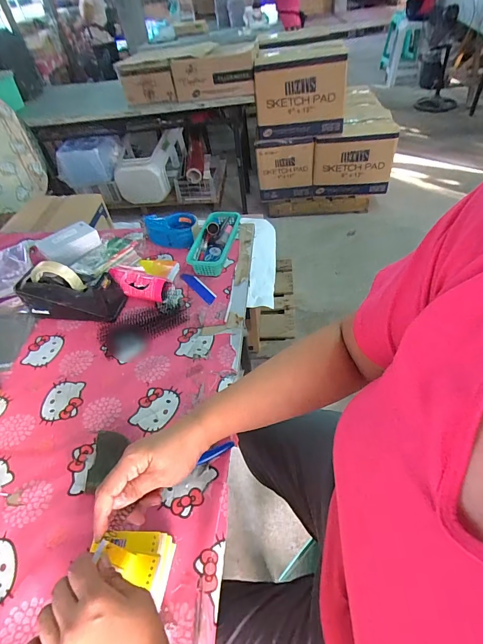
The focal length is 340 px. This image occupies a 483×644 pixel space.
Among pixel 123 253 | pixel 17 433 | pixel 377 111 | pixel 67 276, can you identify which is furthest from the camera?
pixel 377 111

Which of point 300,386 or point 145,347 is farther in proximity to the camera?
point 145,347

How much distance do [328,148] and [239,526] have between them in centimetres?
189.9

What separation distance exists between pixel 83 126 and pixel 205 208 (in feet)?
2.781

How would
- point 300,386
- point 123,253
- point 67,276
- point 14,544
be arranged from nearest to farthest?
1. point 300,386
2. point 14,544
3. point 67,276
4. point 123,253

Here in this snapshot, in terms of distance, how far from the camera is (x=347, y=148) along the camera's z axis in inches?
75.90

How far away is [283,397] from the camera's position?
0.402m

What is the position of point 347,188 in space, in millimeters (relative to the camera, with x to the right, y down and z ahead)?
(643, -809, 2060)

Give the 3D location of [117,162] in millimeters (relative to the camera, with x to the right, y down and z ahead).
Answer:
(-748, -957, 2048)

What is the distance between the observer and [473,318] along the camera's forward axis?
0.688 feet

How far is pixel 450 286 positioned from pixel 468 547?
5.95 inches

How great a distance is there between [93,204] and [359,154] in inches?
58.67

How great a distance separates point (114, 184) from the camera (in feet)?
7.023

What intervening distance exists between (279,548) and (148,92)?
2116mm

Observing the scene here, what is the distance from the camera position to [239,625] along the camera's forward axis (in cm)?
40.8

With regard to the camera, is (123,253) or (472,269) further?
(123,253)

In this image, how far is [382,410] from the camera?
0.863 ft

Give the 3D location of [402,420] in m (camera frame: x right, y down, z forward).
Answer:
(0.114, 0.070, 0.241)

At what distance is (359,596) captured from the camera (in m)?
0.232

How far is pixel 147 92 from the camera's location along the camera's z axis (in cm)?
179.3

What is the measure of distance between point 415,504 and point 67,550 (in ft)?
1.500

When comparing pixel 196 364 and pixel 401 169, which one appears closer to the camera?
pixel 196 364

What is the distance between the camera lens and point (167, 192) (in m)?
2.173
